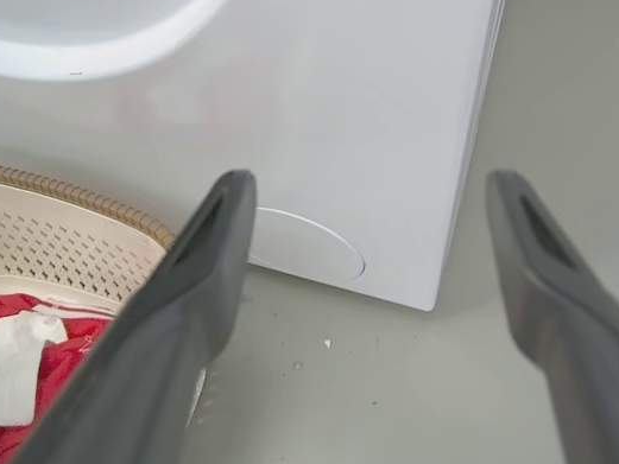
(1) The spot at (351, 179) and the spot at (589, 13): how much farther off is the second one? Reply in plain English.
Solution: Estimated 13.1 in.
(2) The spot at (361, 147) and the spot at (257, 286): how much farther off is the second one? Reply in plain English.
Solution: Estimated 8.9 in.
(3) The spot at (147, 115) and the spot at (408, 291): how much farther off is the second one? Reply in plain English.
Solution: Estimated 4.1 in.
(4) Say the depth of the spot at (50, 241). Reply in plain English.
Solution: About 19.5 in from the camera.
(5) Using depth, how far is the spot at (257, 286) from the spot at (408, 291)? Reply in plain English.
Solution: Around 5.8 in, point to point.
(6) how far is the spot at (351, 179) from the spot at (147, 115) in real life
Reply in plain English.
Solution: My estimate is 5.1 in.
